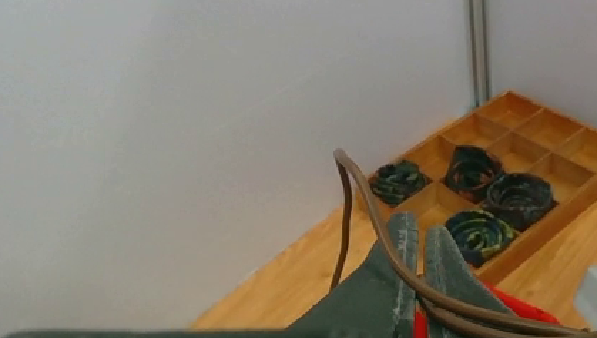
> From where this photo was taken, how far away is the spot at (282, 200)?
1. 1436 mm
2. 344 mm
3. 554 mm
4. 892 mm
4. 892 mm
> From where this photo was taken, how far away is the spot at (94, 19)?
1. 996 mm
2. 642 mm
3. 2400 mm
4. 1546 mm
2. 642 mm
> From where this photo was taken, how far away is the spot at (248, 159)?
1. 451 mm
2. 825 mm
2. 825 mm
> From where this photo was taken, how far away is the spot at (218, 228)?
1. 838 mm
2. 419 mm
1. 838 mm
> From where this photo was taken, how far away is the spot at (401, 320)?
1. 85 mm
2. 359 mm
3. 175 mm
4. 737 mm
1. 85 mm
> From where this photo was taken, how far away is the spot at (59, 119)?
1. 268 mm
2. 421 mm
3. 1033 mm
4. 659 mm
4. 659 mm
